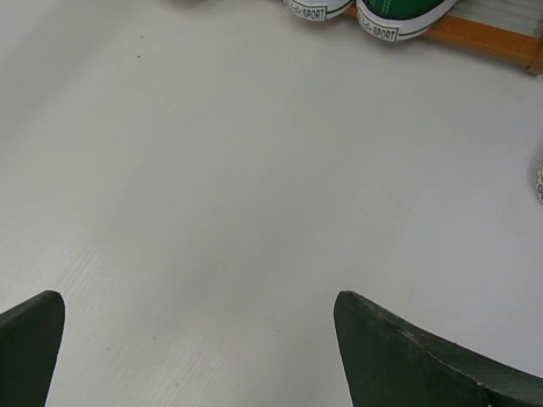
Would the rubber sole seen at (386, 29) get closer to the centre if the camera's view shifted left? Answer: no
From the camera's view, which way would the rubber sole seen at (386, 29) have to be slid to move it away from the gripper, left or right? Answer: right
